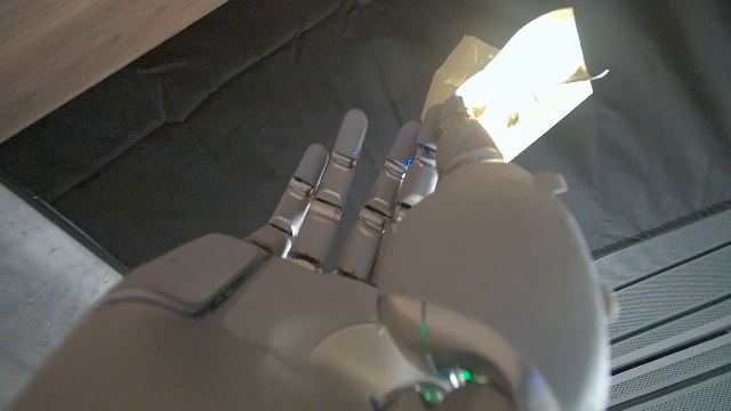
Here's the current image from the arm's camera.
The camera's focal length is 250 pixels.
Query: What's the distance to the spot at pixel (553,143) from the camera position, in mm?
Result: Its depth is about 571 mm.
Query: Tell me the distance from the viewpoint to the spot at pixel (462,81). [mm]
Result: The camera is 126 mm from the spot at pixel (462,81).
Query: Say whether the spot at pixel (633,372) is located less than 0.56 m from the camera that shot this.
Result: Nope.
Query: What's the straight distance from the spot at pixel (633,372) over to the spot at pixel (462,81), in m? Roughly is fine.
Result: Roughly 1.26 m.
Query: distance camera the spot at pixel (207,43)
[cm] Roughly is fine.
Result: Somewhere near 45 cm.
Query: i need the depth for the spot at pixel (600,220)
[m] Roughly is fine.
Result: About 0.66 m.
